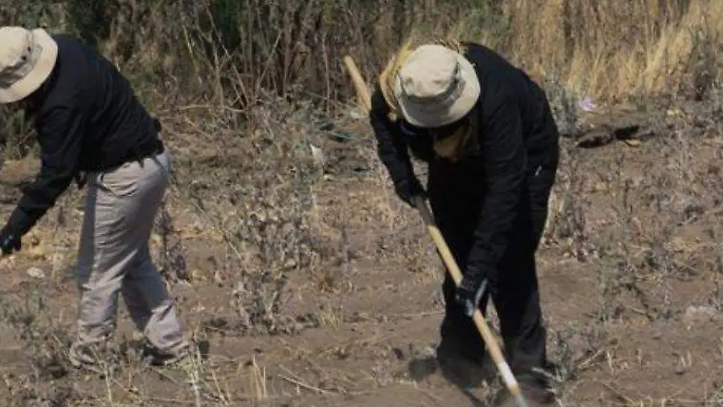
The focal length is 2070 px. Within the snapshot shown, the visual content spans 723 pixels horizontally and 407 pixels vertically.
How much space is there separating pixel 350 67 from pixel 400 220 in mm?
1976

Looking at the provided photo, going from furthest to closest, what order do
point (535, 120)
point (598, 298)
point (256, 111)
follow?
point (256, 111)
point (598, 298)
point (535, 120)

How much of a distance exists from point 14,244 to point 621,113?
5.64 meters

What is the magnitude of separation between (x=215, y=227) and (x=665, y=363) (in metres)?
2.73

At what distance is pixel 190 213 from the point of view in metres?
10.8

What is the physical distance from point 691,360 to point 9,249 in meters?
2.59

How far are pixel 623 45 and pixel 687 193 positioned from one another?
10.2 ft

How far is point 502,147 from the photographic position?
22.6 ft

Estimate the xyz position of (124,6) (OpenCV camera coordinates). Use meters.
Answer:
(-1.45, -1.21, 12.60)

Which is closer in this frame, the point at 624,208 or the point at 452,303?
the point at 452,303

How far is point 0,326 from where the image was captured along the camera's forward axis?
810 centimetres

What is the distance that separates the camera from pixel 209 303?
9117 mm

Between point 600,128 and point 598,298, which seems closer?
point 598,298

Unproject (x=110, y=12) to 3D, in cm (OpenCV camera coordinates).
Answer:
(-155, -118, 1272)

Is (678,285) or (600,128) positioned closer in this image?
(678,285)

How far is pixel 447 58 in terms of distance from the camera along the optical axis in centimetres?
662

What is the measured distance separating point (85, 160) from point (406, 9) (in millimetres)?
5721

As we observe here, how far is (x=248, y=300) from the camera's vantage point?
8.58 metres

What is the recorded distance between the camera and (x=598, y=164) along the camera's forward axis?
11269mm

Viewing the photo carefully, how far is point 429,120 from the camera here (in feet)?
22.0

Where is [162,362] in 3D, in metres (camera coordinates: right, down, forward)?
(-0.78, 0.63, 8.13)

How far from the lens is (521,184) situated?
23.0 feet

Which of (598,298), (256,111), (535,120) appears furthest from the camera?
(256,111)
